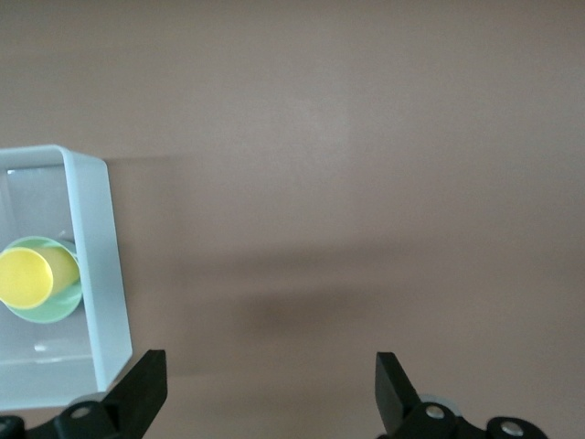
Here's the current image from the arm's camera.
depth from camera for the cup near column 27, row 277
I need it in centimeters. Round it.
Approx. 45 centimeters
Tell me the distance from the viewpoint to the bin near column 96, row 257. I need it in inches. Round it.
Approx. 18 inches
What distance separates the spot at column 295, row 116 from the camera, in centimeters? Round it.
Approx. 49 centimeters
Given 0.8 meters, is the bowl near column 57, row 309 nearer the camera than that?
Yes
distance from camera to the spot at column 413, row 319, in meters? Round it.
Approx. 0.53 meters
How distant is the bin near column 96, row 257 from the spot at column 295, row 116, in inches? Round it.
Approx. 13 inches
